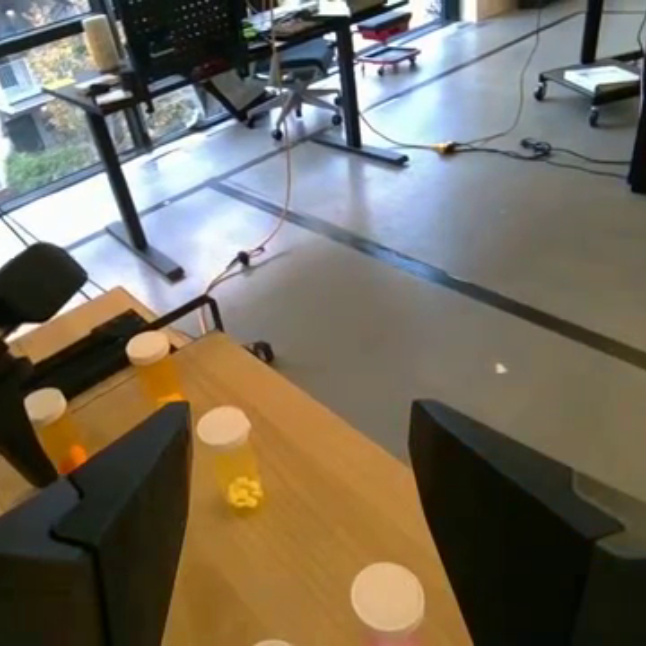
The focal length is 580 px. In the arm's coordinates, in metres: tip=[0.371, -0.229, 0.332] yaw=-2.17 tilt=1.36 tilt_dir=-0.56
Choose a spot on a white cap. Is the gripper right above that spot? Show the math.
White cap: pixel (388, 596)
Where the gripper would land: below the picture
Gap right in the picture: about 0.013 m
Gap up in the picture: about 0.041 m
Picture right, in the arm's axes = (cos(yaw), sin(yaw)) = (cos(-2.17), sin(-2.17)) = (-0.564, -0.826)
Picture up, in the arm's axes = (-sin(yaw), cos(yaw)) = (0.826, -0.564)
Move = gap right * picture right + gap up * picture up = 0.013 * (-0.564, -0.826) + 0.041 * (0.826, -0.564) = (0.027, -0.034) m
Goal = tip + move = (0.371, -0.229) + (0.027, -0.034) = (0.398, -0.263) m
Distance to move = sqrt(0.027^2 + (-0.034)^2) = 0.043 m
Lined up (within 0.02 m)? 0.043 >= 0.02, so no
